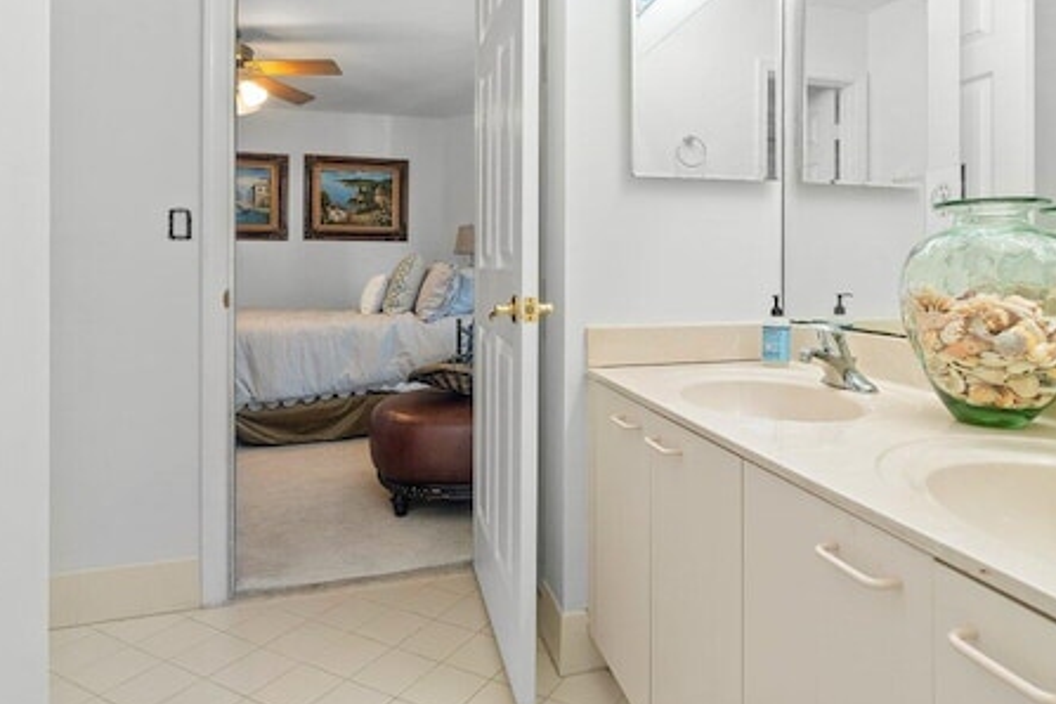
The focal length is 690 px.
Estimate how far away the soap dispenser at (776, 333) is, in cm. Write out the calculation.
Endpoints: (775, 293), (775, 365)
Actual size ≈ 18.5 cm
Apparent size = 365 - 293 = 72 px
Depth = focal length * actual size / apparent size = 690 * 18.5 / 72 = 177.3 cm
